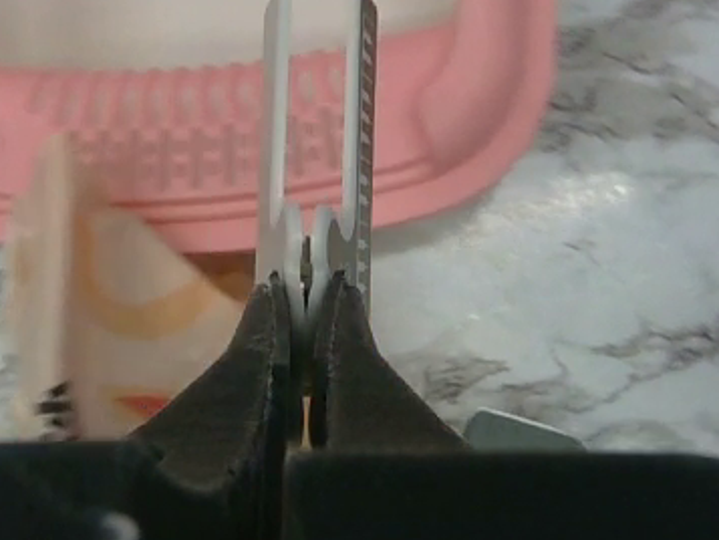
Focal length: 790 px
[request] Depth reading at point (568, 27)?
[A] 15.0 inches
[B] 22.7 inches
[reply] A
[request] Length of the straight line joining point (568, 27) and point (542, 133)?
[A] 2.2 inches
[B] 1.1 inches
[reply] A
[request] Does point (137, 377) sit beyond the 6 inches mark from the camera?
[A] Yes
[B] No
[reply] A
[request] Give me the range from the camera to point (480, 21).
[A] 11.0 inches
[B] 22.1 inches
[reply] A
[request] Estimate how far from the lens point (542, 133) is.
[A] 10.2 inches
[B] 15.0 inches
[C] 22.1 inches
[D] 7.0 inches
[reply] B
[request] Tell me the distance between the camera and point (168, 81).
[A] 6.5 inches
[B] 12.2 inches
[reply] B
[request] Using depth, how far is point (351, 428) from point (625, 87)?
[A] 13.3 inches
[B] 8.0 inches
[reply] A
